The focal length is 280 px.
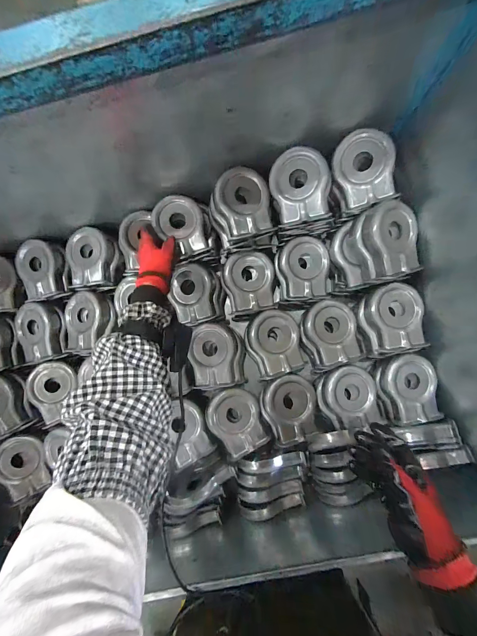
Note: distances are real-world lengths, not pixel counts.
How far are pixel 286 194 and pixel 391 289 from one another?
0.252 meters

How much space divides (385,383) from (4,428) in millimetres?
735

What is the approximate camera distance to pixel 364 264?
0.488 m

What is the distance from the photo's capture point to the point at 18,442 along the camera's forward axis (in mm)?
568

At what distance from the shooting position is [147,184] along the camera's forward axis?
52.1cm

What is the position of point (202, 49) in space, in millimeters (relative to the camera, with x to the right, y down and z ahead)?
(-34, -253, 261)

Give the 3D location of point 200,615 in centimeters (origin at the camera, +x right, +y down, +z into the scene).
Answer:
(-5.7, 45.1, 41.8)

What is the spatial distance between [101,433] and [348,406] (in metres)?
0.436

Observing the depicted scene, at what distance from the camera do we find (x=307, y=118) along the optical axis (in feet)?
1.443

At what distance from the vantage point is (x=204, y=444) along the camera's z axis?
532mm

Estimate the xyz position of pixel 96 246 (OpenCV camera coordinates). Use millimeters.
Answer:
(-293, -147, 569)

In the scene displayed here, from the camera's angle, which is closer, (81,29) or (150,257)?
(81,29)

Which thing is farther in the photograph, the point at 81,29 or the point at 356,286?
the point at 356,286

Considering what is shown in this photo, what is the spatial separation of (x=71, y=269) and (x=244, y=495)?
1.840 feet

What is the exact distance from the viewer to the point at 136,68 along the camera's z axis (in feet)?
0.864

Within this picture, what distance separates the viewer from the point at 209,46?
26.1 centimetres

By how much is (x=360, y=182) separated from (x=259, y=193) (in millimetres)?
171

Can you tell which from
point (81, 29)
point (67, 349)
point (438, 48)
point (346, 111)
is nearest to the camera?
point (81, 29)

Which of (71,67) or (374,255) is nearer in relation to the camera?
(71,67)

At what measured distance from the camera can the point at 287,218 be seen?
1.613ft

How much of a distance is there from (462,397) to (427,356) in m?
0.086

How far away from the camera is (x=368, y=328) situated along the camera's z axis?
0.521 m

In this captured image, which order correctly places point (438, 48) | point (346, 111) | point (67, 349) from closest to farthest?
point (438, 48), point (346, 111), point (67, 349)
